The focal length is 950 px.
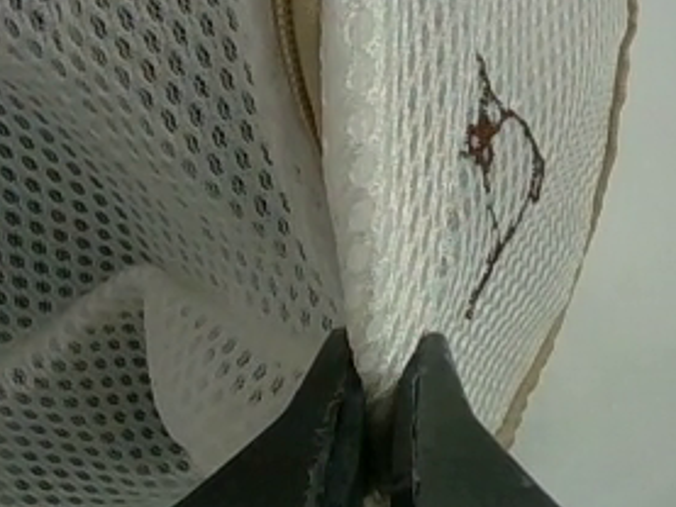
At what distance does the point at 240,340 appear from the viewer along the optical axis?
15.1cm

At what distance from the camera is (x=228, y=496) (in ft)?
0.289

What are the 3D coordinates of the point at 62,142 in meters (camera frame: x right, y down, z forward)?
(-0.042, -0.017, 0.150)

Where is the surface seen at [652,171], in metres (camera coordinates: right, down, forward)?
(0.192, -0.050, 0.561)

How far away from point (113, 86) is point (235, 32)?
0.077ft

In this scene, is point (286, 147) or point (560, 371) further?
point (560, 371)

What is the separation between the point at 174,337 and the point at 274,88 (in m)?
0.055

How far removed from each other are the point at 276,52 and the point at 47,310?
77mm

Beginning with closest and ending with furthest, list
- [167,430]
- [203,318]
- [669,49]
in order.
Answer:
[203,318] → [167,430] → [669,49]

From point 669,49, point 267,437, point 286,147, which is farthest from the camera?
point 669,49

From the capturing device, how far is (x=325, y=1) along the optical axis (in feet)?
0.367

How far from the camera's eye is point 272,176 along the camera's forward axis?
0.423 ft

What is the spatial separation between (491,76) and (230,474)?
0.081m

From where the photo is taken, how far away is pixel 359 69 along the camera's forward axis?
4.44 inches

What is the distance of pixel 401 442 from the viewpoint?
0.328 feet

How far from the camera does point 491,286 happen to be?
0.155 metres

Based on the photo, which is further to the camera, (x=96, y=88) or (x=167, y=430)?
(x=167, y=430)

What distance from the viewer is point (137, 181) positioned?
147mm

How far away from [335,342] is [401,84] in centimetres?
3.8

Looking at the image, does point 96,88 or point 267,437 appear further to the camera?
point 96,88

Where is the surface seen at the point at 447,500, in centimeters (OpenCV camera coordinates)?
(1.0, 2.1, 8.4)

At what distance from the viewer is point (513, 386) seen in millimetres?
172

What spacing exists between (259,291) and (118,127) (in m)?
0.031
